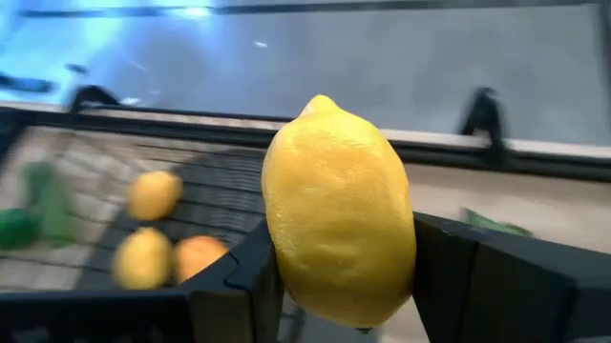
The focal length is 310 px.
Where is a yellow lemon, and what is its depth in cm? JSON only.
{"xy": [340, 214], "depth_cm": 8.0}
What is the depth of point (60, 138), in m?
0.515
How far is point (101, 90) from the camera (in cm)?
50.5
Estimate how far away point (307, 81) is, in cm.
159.7
